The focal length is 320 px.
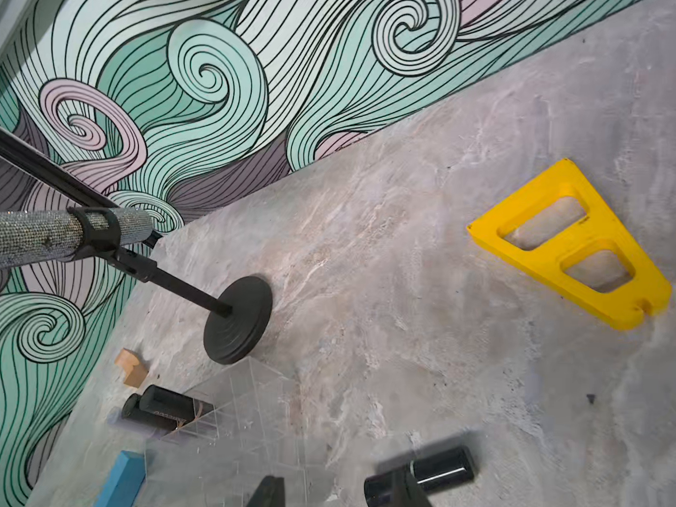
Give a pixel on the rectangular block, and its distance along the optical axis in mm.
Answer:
(119, 485), 365 mm

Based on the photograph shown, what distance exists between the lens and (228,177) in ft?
1.84

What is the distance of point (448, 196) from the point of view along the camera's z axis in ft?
0.99

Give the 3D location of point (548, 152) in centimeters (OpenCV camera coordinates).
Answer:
(17.1, -7.7, 26.6)

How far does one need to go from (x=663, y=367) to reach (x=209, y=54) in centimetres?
52.5

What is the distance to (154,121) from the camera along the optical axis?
0.52 m

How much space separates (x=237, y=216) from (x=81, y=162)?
353mm

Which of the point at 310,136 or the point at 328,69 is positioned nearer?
the point at 328,69

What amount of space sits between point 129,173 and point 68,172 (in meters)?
0.12

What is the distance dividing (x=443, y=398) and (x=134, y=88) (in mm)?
553

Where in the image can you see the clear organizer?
(252, 397)

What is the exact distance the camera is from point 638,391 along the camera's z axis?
0.19 meters

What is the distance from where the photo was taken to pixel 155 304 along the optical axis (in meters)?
0.56

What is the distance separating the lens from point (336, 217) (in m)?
0.38

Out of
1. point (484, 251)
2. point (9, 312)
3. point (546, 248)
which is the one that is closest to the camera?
point (546, 248)

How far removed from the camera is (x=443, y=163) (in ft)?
1.05

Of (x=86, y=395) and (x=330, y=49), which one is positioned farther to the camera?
(x=86, y=395)

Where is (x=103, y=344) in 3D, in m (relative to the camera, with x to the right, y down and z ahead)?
(-0.484, 0.174, 0.663)

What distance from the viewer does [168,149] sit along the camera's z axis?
0.56 meters
